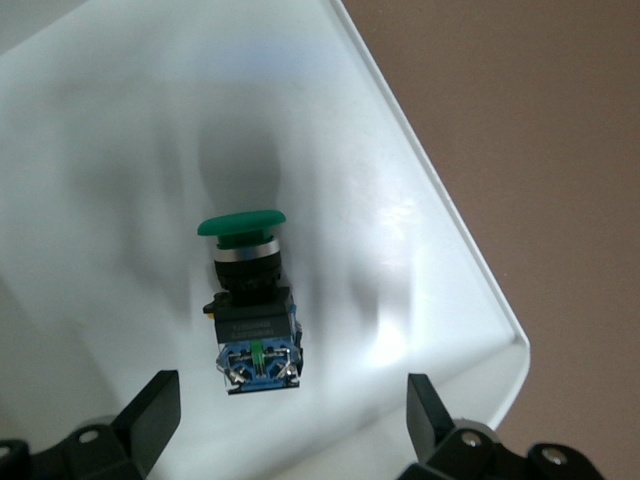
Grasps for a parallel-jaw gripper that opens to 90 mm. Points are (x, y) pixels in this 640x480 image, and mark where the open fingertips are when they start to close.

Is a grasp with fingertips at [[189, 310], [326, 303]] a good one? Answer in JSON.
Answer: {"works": true}

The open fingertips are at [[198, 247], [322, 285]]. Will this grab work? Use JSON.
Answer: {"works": true}

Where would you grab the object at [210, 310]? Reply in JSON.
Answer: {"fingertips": [[194, 298], [313, 284]]}

